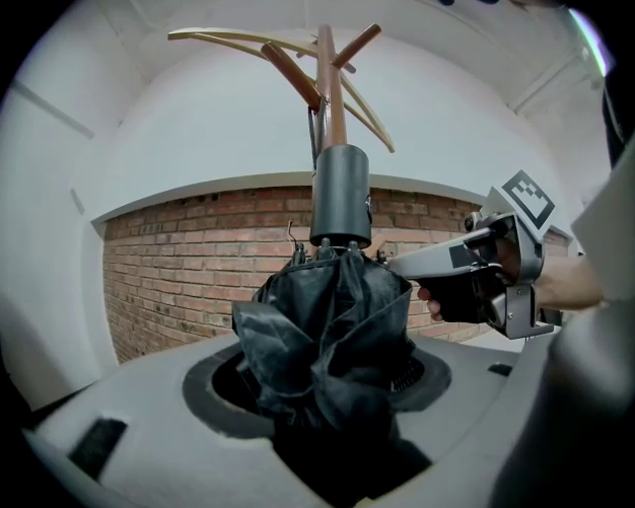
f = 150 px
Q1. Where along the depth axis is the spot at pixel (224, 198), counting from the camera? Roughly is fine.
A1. 572mm

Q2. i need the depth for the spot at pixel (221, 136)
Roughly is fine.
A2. 443mm

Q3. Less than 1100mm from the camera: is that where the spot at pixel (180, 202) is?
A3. yes

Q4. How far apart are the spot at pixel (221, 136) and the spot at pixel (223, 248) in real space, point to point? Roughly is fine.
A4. 446mm

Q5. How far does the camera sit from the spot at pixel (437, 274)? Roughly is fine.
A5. 119mm

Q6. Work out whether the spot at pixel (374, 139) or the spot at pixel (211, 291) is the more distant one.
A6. the spot at pixel (211, 291)

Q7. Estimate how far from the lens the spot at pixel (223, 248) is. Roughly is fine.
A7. 562mm

